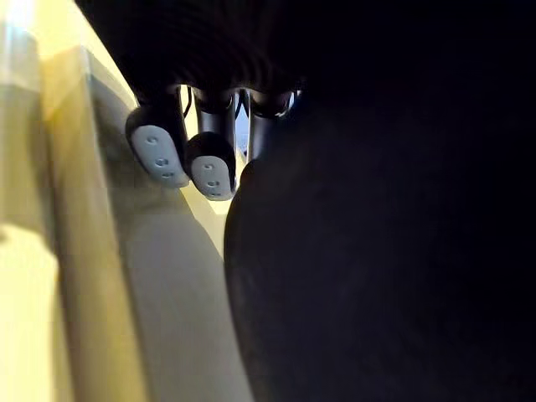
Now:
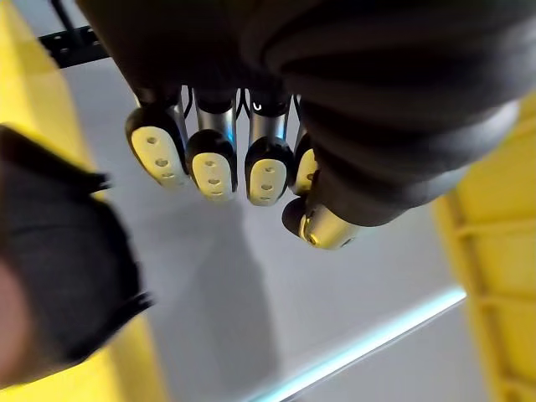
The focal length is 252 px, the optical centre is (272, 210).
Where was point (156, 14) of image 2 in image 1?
on the gripper
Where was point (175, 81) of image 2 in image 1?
on the gripper
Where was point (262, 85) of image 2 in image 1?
on the gripper
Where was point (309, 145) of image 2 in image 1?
on the gripper
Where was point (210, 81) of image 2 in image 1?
on the gripper
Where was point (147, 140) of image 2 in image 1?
on the gripper
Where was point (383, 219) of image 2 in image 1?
on the gripper
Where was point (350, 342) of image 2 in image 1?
out of view
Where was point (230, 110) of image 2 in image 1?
on the gripper
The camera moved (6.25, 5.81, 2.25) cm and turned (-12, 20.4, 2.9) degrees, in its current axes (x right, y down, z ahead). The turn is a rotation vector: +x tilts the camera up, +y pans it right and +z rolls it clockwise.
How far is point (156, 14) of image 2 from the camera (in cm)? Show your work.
Match in image 1: it moves with the camera, so can't triangulate
Depth by eye ≈ 6.0 cm
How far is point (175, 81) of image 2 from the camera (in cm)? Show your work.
Match in image 1: it moves with the camera, so can't triangulate
Depth by eye ≈ 7.8 cm
